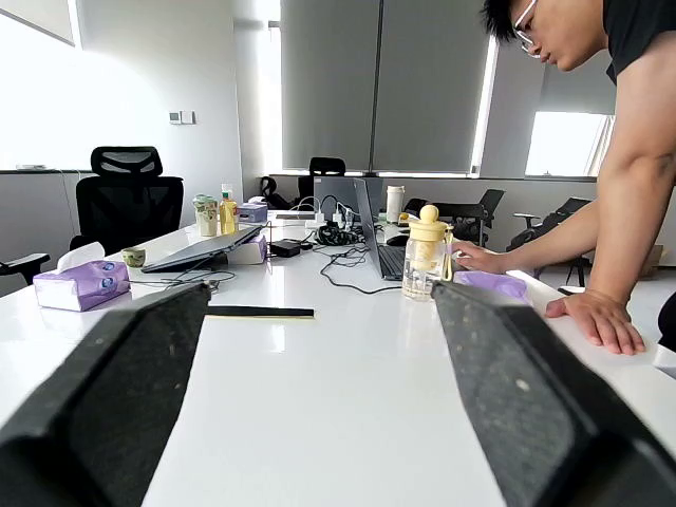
What distance is point x=395, y=290 from the camera at?
1: 70.0 cm
2: 100.3 cm
Answer:
1
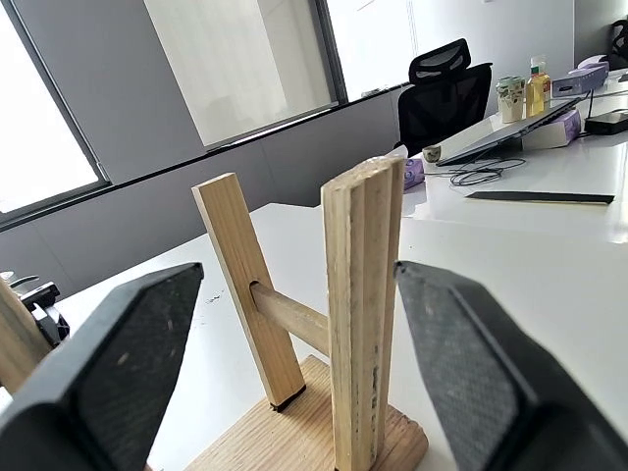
What distance is the black office chair seen at x=450, y=75 from the camera at?
1: 152.9 cm
2: 34.0 cm
3: 72.1 cm
Answer:
1
